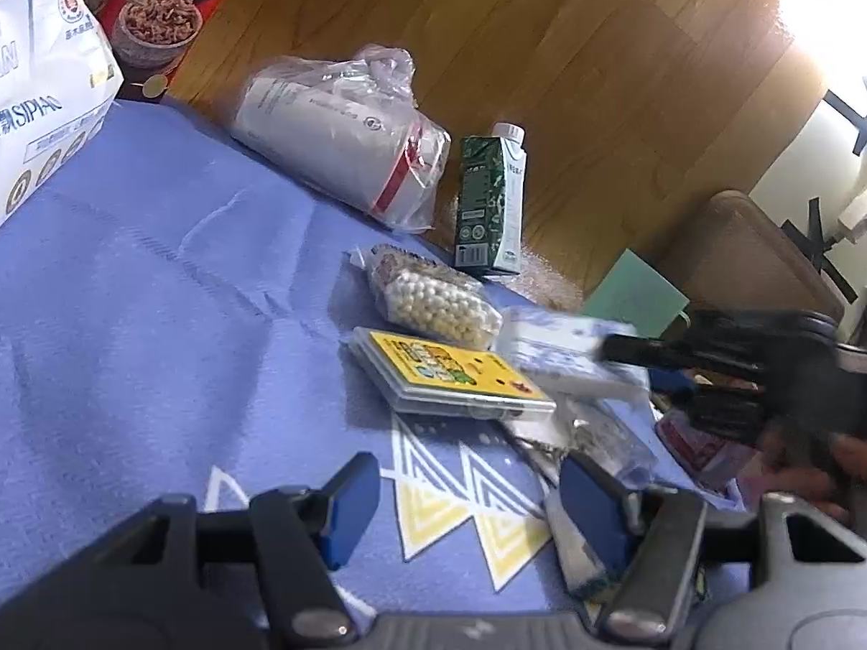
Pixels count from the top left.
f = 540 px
> Is a left pan the correct fix for the cloth at 106,349 being off-centre?
yes
> After exchanging the two side halves of this picture, would the right half contain the part of the cloth at 106,349?
yes
> In 'the yellow card pack is ___ the camera than the bagged white cup', which phrase, farther from or closer to, would make the sentence wrong?
farther from
> Leaving out the nearer of the bagged white cup and the yellow card pack to the camera, is the yellow card pack the one left?
no
> If a waterline drawn on the image rose steadily from its bottom edge, which of the yellow card pack or the bagged white cup would it reach first?
the yellow card pack
> A graduated filter darkens the photo progressively toward its top edge. Which of the bagged white cup or the yellow card pack gets darkened more?
the bagged white cup
